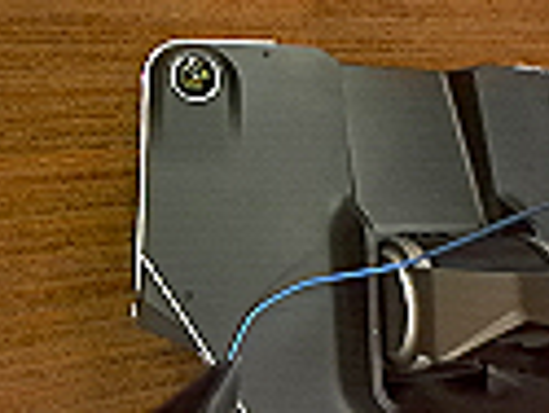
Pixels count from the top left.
How much deeper does point (24, 265) sit in the image than point (314, 191)? Tell me briefly.
Point (24, 265) is farther by 22 cm.
Please tell me the depth of point (450, 160) as seen from the camera. Tell me briefly.
About 53 cm.
Work out how far point (204, 327) is from the camera's viewpoint. Tell me briefly.
Estimated at 39 cm.
Distance of point (54, 327) from the lens? Tell me briefly.
Depth: 65 cm.
What's the spatial distance between point (450, 160) and point (24, 265)? Tell me briefly.
My estimate is 67 cm.
Range to point (502, 32)? Tell me briefly.
It's about 84 cm away.
Checking: how far is point (314, 191) from point (204, 327)? Tell me briefly.
18 cm or so.
I want to know how far point (142, 384) is from the camera. Tell me briefly.
I'd estimate 65 cm.
